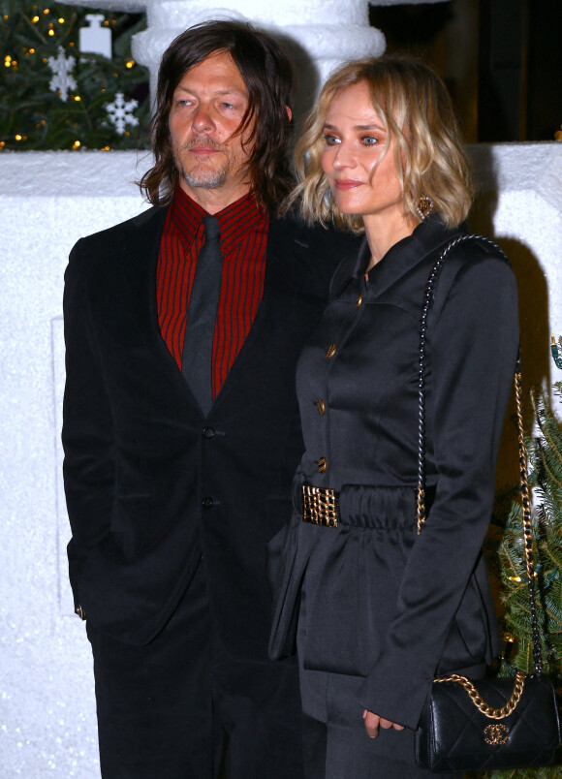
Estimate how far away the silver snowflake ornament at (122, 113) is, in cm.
473.4
